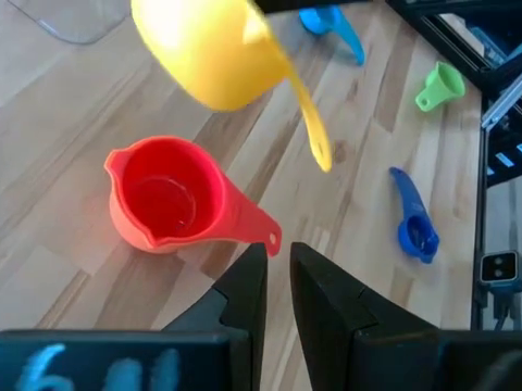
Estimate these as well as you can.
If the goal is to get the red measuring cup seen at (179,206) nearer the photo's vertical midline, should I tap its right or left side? left
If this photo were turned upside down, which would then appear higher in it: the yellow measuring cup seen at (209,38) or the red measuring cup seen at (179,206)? the red measuring cup
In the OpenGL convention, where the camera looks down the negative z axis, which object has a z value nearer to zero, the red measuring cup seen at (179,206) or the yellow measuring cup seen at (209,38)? the yellow measuring cup
